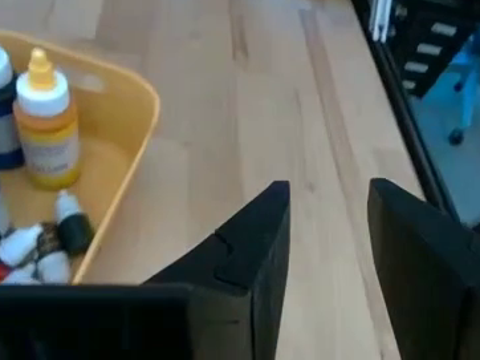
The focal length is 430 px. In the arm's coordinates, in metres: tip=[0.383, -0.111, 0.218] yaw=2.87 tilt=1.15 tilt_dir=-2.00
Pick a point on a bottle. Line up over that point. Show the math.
Bottle: pixel (44, 108)
Spot straight below the gripper: below the picture
Error right in the picture ≈ -0.124 m
Error up in the picture ≈ 0.122 m
Picture right, in the arm's axes = (cos(yaw), sin(yaw)) = (cos(2.87), sin(2.87)) = (-0.963, 0.268)
Picture up, in the arm's axes = (-sin(yaw), cos(yaw)) = (-0.268, -0.963)
Move = error right * picture right + error up * picture up = -0.124 * (-0.963, 0.268) + 0.122 * (-0.268, -0.963) = (0.087, -0.151) m
Target = tip + move = (0.383, -0.111) + (0.087, -0.151) = (0.470, -0.262) m
Length of the move = sqrt(0.087^2 + (-0.151)^2) = 0.174 m
Lined up already (within 0.02 m)? 0.174 >= 0.02, so no
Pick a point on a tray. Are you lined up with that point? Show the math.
Tray: pixel (118, 100)
Spot straight below the gripper: below the picture
Error right in the picture ≈ -0.094 m
Error up in the picture ≈ 0.173 m
Picture right, in the arm's axes = (cos(yaw), sin(yaw)) = (cos(2.87), sin(2.87)) = (-0.963, 0.268)
Picture up, in the arm's axes = (-sin(yaw), cos(yaw)) = (-0.268, -0.963)
Move = error right * picture right + error up * picture up = -0.094 * (-0.963, 0.268) + 0.173 * (-0.268, -0.963) = (0.044, -0.192) m
Target = tip + move = (0.383, -0.111) + (0.044, -0.192) = (0.427, -0.303) m
Length of the move = sqrt(0.044^2 + (-0.192)^2) = 0.197 m
Lined up (within 0.02 m)? 0.197 >= 0.02, so no
